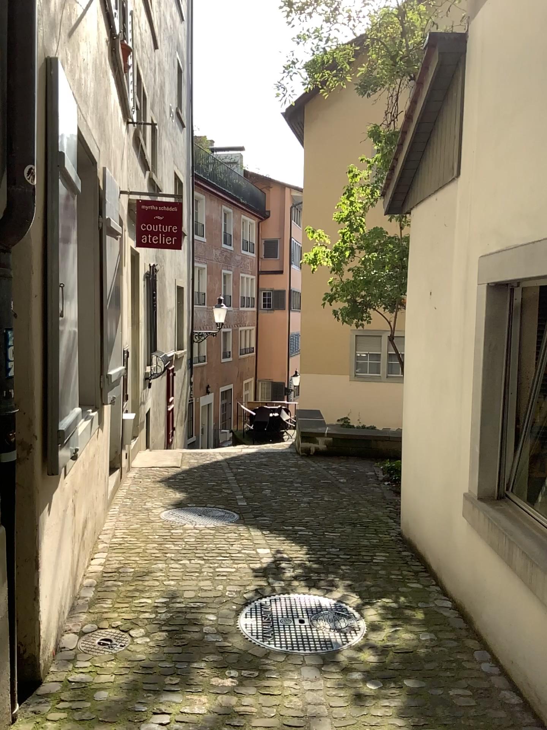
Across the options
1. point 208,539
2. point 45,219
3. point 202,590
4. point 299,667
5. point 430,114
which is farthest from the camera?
point 208,539

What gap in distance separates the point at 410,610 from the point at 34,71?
3.26 m

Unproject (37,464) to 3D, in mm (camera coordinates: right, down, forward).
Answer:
(-994, 426, 2543)

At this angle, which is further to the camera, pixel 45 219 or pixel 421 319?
pixel 421 319

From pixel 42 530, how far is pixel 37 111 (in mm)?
1731

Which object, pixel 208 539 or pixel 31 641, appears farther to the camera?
pixel 208 539

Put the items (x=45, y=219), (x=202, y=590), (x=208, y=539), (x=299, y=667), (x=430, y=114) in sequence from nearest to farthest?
(x=45, y=219) → (x=299, y=667) → (x=202, y=590) → (x=430, y=114) → (x=208, y=539)

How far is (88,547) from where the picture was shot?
4.18 meters

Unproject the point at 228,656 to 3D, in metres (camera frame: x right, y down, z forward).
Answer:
(-0.23, 1.41, 2.94)

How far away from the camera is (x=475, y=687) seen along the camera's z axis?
2693 mm

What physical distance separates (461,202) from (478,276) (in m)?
0.60

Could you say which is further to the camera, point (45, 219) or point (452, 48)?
point (452, 48)

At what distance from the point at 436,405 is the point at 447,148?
1.64m

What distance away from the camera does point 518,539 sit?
2682 mm

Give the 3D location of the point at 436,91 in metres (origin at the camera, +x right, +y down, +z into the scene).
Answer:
(1.09, -1.83, 4.09)

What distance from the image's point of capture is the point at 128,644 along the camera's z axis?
3.01m

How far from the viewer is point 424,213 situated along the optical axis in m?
4.52

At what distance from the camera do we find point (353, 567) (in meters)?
4.21

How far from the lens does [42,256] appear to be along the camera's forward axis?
99.6 inches

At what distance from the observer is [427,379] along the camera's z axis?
432 cm

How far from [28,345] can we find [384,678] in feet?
7.06

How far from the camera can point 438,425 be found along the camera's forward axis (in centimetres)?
398

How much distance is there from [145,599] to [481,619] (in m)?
1.87
